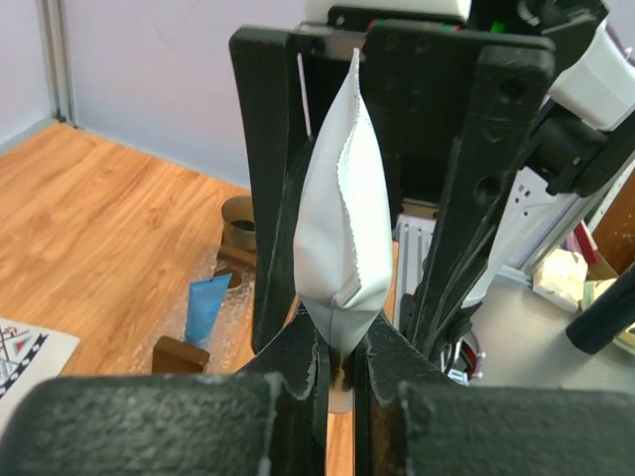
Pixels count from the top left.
<question>So which is further, point (595, 103) or point (137, 359)?</question>
<answer>Point (137, 359)</answer>
<question>What's the camera's distance to point (342, 366)? No need to be exact.</question>
<answer>9 cm</answer>
<question>In this picture, how far from the camera is point (25, 198)? No need to be exact.</question>
<answer>69 cm</answer>
<question>Which of the two, point (456, 106) or point (176, 188), is further from the camera?</question>
<answer>Point (176, 188)</answer>
<question>depth of point (581, 274)
No need to be exact.</question>
<answer>88 cm</answer>
